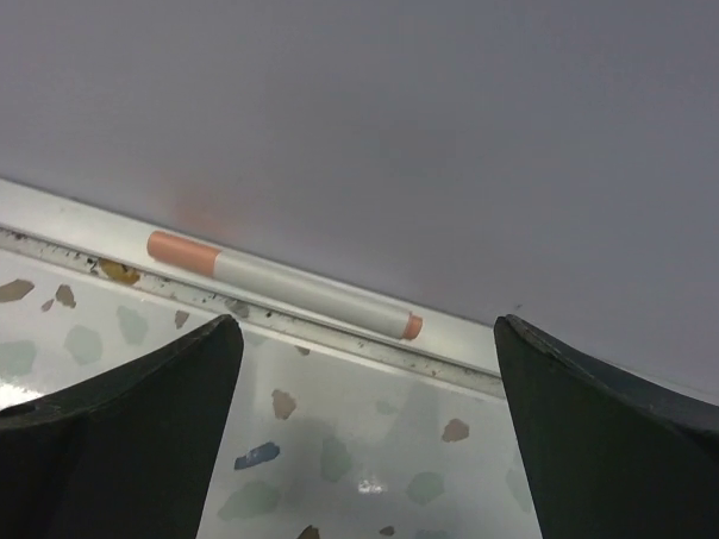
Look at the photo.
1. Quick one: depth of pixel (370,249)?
It's about 18.4 centimeters away.
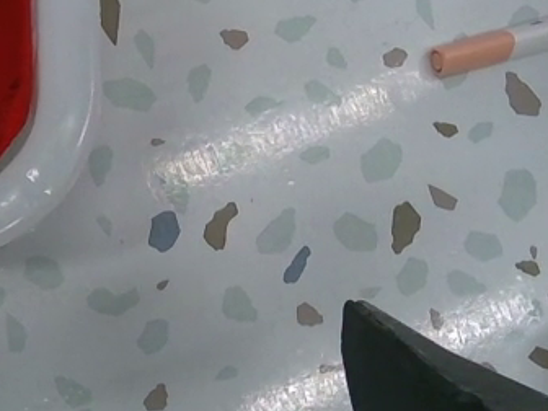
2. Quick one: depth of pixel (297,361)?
It's about 25.1 centimeters away.
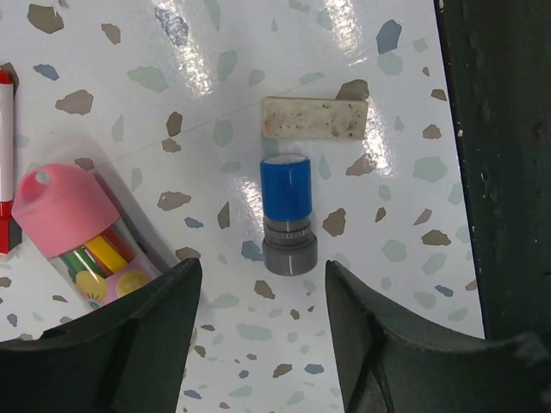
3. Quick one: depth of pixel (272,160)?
It's about 18.3 centimeters away.
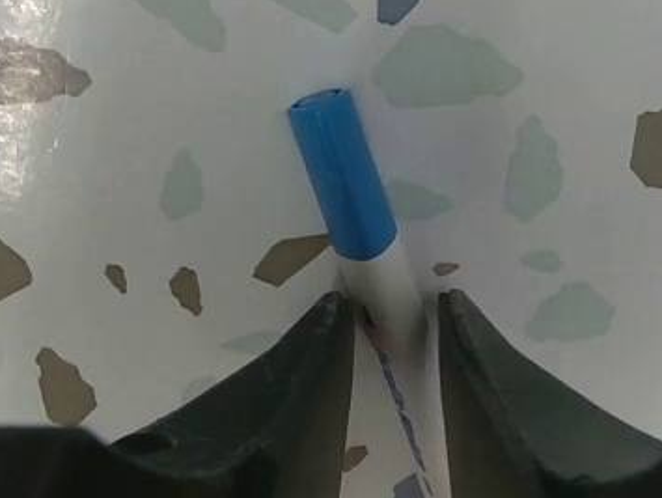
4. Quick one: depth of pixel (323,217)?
It's about 14.3 centimeters away.
